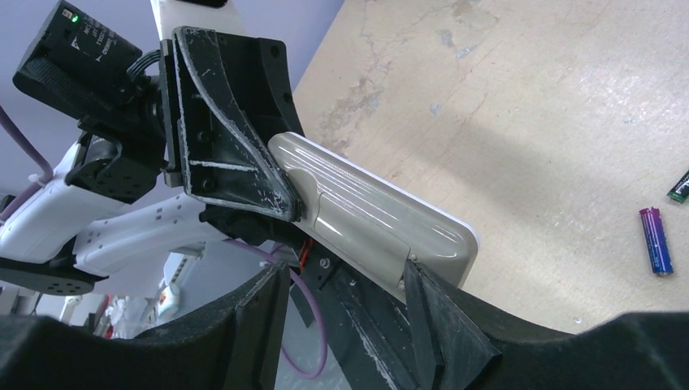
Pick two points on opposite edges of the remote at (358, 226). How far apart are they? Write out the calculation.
Real span ≈ 4.3 cm
Opposite edges: (343, 256), (383, 181)
Span in pixels = √((383 − 343)² + (256 − 181)²) = 85 px
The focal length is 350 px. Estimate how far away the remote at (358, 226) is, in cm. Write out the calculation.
Depth = focal length × real span ÷ span in pixels = 350 × 4.3 ÷ 85 = 17.7 cm
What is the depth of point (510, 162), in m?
0.323
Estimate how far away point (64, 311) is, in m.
1.297
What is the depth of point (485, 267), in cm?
31.4
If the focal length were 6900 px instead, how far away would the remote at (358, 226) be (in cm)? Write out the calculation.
Depth = focal length × real span ÷ span in pixels = 6900 × 4.3 ÷ 85 = 349.1 cm
